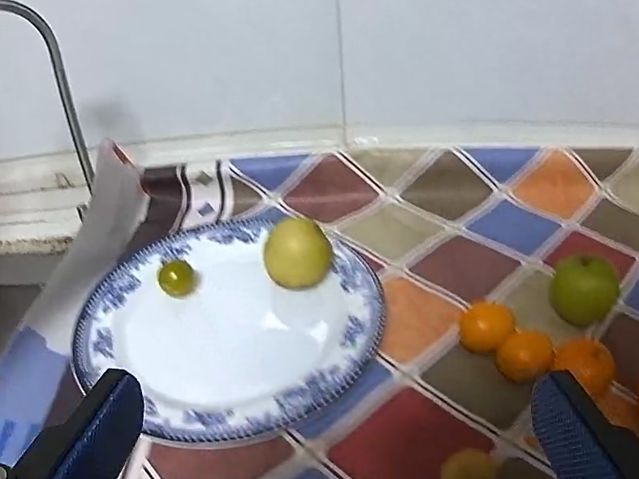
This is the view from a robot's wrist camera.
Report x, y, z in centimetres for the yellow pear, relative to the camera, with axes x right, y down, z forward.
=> (-2.8, 1.2, 34.4)
